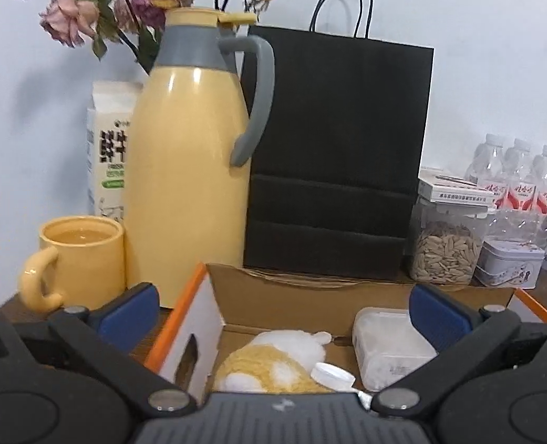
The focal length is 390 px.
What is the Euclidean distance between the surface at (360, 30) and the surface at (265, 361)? Approximately 51.9 centimetres
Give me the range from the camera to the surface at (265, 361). Approximately 24.0 centimetres
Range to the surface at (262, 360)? Approximately 24.1 centimetres
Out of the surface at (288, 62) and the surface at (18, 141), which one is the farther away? The surface at (18, 141)
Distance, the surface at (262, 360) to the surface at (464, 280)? Approximately 40.1 centimetres
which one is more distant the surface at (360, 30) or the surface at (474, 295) The surface at (360, 30)
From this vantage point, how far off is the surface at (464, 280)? Approximately 52.4 centimetres
